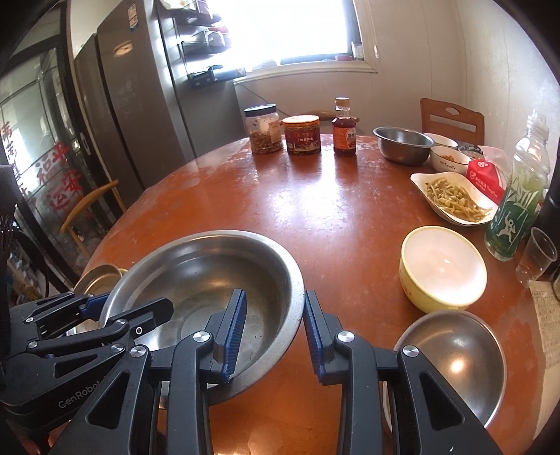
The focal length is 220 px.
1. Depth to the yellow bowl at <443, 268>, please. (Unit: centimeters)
20.4
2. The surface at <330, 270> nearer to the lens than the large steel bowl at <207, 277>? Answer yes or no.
No.
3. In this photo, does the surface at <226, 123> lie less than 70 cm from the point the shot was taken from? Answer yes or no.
No.
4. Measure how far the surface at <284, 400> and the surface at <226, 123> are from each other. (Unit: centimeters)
138.6
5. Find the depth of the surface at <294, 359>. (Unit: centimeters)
18.5
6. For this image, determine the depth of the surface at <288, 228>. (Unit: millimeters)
329
